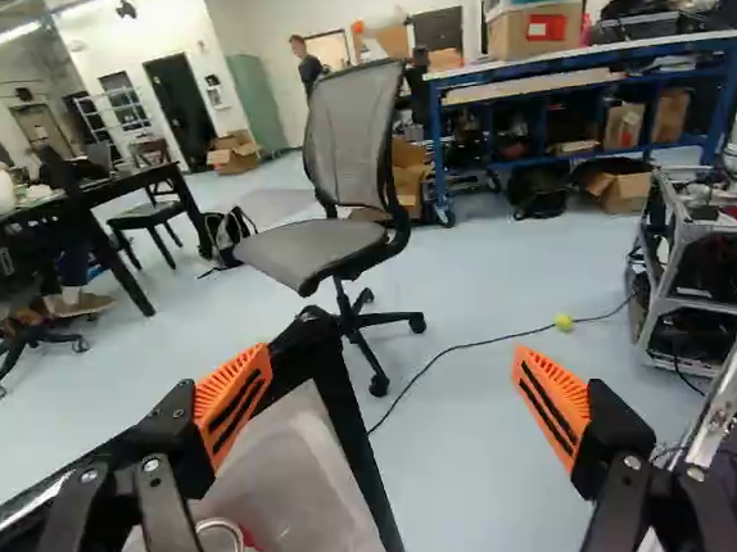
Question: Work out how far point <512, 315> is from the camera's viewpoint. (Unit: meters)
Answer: 1.36 m

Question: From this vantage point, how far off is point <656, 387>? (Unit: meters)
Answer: 0.93 m

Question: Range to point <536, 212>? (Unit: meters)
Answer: 2.17 m

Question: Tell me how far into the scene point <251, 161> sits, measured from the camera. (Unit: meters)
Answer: 6.21 m

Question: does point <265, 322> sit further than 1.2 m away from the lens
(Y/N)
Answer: Y

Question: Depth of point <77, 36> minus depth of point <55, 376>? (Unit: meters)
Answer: 4.03 m

